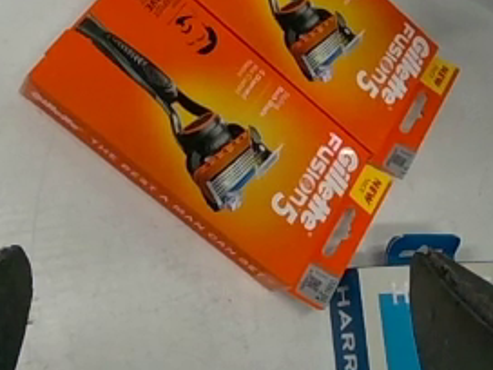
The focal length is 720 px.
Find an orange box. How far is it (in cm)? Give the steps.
Position in the image: (160, 89)
Edge pixels: (79, 21), (358, 244)
Apparent size = sqrt((358 - 79)^2 + (244 - 21)^2) = 357 px
True size: about 19.6 cm
Distance = focal length * true size / apparent size = 720 * 19.6 / 357 = 39.5 cm
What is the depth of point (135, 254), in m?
0.374
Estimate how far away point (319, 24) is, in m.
0.431
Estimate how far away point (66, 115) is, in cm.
35.9
